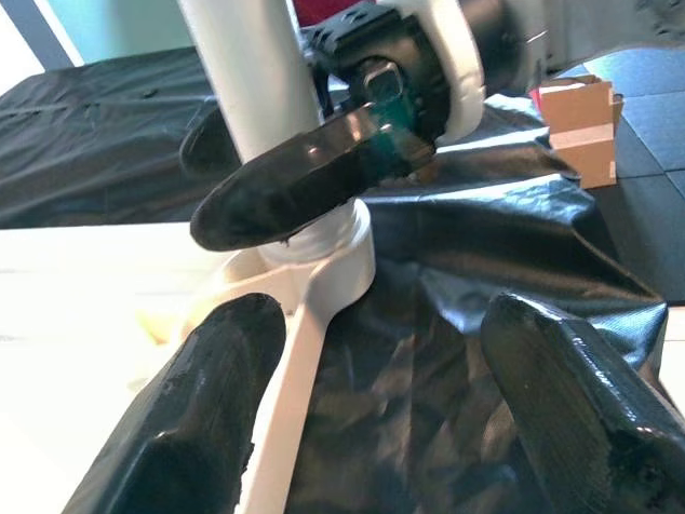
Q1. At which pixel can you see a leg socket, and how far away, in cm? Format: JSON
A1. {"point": [321, 246], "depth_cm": 17.7}

